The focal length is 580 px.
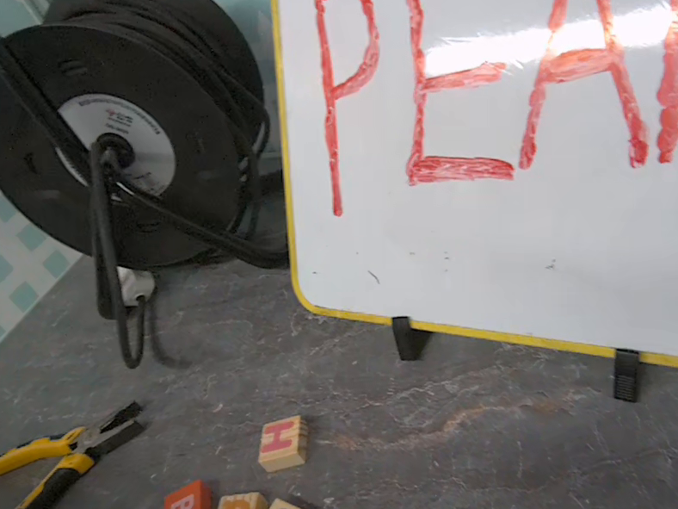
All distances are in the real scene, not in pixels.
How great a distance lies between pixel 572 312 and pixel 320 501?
0.654 feet

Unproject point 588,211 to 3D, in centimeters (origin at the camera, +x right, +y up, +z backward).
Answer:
(15.0, 2.4, -33.7)

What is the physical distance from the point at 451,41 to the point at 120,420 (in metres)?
0.39

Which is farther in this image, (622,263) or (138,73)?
(138,73)

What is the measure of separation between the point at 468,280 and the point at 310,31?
20.5cm

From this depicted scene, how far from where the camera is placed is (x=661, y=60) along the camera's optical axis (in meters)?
0.30

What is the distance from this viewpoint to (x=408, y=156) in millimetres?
401

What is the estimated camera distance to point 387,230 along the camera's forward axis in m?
0.42

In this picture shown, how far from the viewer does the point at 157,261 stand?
599 mm

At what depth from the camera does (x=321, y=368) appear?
1.522 ft

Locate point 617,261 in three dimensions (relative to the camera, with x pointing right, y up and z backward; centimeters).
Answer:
(16.5, -0.4, -33.1)

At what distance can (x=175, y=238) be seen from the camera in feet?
1.91

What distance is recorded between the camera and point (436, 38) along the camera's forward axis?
1.232 feet

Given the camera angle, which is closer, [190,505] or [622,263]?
[622,263]

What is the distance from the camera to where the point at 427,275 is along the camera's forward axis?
1.336 feet

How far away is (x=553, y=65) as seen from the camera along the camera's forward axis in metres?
0.34

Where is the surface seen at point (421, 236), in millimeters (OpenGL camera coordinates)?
(59, 12, -405)

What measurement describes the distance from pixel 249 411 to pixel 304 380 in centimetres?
5.0

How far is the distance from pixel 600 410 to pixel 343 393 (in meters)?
0.18

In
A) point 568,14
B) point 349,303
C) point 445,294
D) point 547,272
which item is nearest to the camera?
point 568,14

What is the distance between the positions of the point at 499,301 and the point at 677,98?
0.15 m

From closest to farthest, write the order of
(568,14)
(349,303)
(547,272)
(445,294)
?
(568,14) → (547,272) → (445,294) → (349,303)

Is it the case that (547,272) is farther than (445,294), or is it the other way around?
(445,294)
